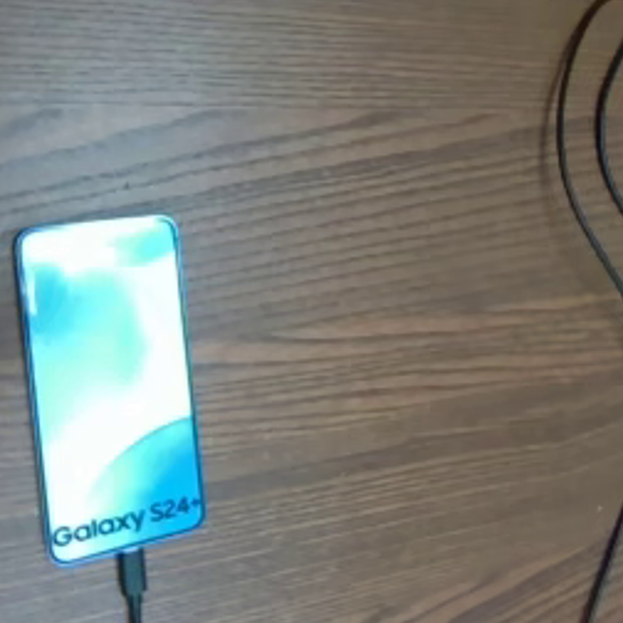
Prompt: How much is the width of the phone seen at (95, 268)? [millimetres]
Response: Just about 74 mm.

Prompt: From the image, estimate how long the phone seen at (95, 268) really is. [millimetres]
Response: That's around 157 mm.

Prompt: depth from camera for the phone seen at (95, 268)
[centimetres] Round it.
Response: 38 cm.

